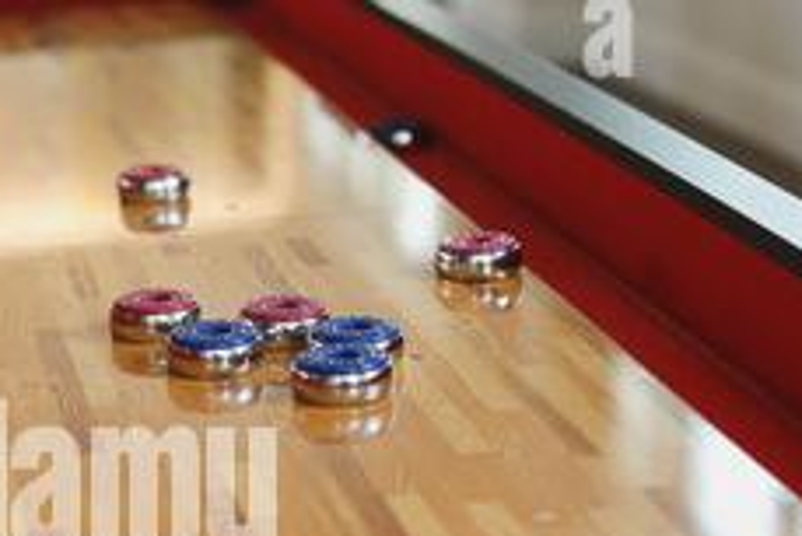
The blue puck near <341, 376> appears at a camera distance of 1.9 m.
